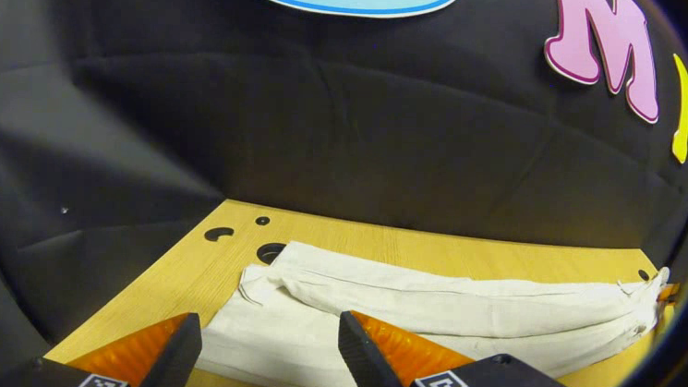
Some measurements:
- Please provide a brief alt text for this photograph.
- A pale garment lies on a wooden surface in front of a dark backdrop, with two gripper fingers in the foreground.
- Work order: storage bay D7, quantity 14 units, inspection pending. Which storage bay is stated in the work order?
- Bay D7
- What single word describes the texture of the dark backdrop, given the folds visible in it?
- Wrinkled
- Need depth of pixel (351, 85) from the camera.
- Around 33.1 cm.
- distance camera the white trousers at (417, 313)
- I'd estimate 29.6 cm.
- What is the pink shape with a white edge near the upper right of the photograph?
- It is a decorative cut-out of the letter M.
- What depth would a depth sensor at the camera report for pixel (366, 227)?
- Depth: 48.6 cm.
